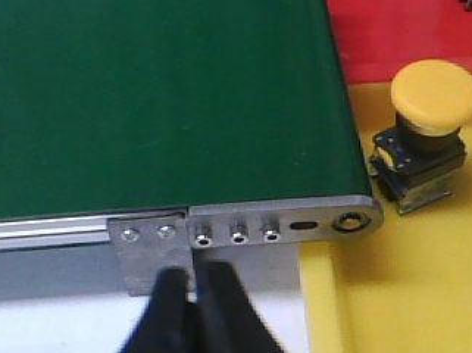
Would lifting the yellow button at (434, 93) straight up in the picture leave it on the left side of the image?
no
To put the yellow button at (434, 93) at the image centre by turning the camera, should the camera turn left or right?
right
